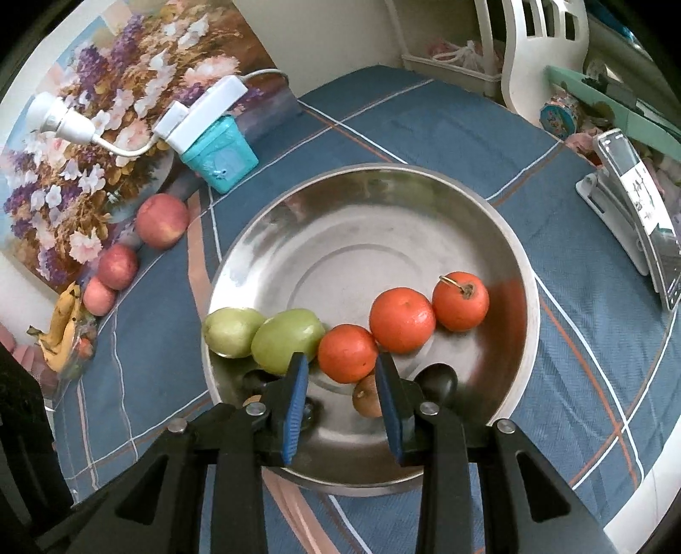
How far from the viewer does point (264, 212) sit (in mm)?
213

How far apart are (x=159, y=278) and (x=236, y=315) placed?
20.6 centimetres

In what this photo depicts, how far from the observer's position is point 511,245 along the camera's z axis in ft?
0.435

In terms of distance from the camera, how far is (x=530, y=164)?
7.26 inches

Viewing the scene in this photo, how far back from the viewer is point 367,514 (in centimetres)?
12.6

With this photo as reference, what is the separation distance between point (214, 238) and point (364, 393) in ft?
0.768

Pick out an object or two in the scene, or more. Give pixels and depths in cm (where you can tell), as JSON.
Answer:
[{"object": "teal box", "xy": [221, 156], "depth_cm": 27.1}, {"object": "brown kiwi", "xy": [367, 399], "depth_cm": 14.0}, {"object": "blue plaid cloth", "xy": [447, 132], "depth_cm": 23.1}, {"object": "bowl", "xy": [362, 213], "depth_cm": 21.4}, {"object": "stand", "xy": [614, 221]}, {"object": "white lamp", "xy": [68, 122]}]

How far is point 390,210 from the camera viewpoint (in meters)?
0.205

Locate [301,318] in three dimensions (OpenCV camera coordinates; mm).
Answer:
(-25, 16, 165)

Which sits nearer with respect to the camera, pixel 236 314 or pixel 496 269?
pixel 496 269

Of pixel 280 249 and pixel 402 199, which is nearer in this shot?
pixel 402 199

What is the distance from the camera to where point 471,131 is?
0.223 metres

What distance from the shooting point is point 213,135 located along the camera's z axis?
24.5 centimetres

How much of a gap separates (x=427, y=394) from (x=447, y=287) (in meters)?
0.062

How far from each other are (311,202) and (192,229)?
189 mm

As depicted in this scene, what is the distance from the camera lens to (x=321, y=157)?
0.271 m

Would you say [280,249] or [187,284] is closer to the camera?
[280,249]

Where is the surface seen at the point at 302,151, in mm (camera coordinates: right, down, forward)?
(-46, -175, 289)
